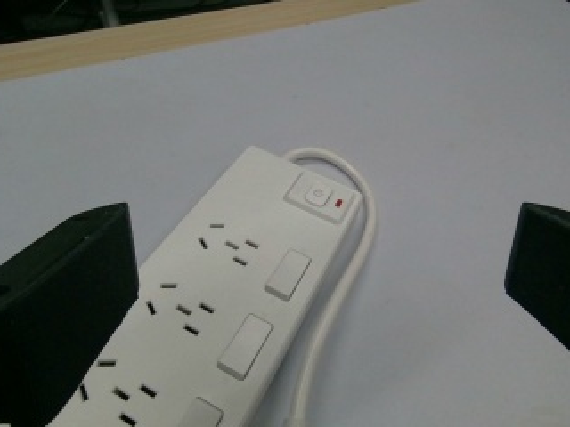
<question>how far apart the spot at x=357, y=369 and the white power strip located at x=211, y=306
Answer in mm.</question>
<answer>83 mm</answer>
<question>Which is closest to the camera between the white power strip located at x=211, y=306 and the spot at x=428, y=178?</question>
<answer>The white power strip located at x=211, y=306</answer>
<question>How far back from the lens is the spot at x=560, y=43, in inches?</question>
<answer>18.0 in</answer>
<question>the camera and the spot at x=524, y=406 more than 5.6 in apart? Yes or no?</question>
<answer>Yes</answer>
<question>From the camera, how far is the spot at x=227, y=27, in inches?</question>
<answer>15.9 in</answer>
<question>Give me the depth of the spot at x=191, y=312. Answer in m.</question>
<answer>0.188 m</answer>
